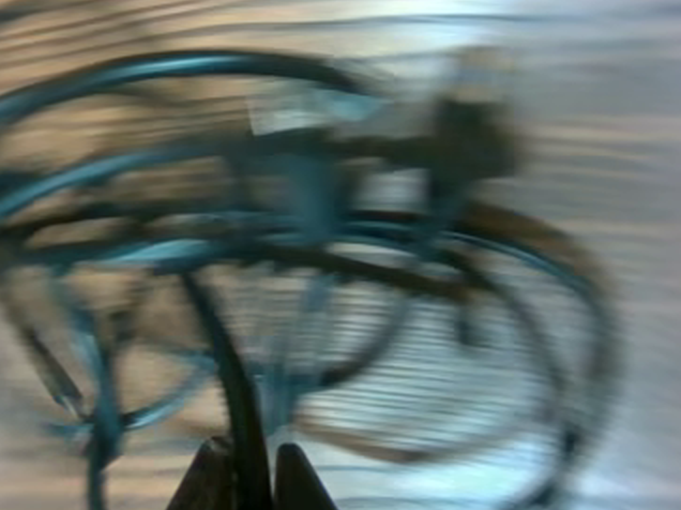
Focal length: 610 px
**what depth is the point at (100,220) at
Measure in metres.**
Approximately 0.194 metres

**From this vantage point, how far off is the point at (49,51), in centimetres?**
Approximately 18.2 centimetres

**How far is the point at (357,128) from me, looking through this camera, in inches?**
Approximately 6.5 inches

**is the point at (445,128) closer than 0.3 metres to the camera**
Yes

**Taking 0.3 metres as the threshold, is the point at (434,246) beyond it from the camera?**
No

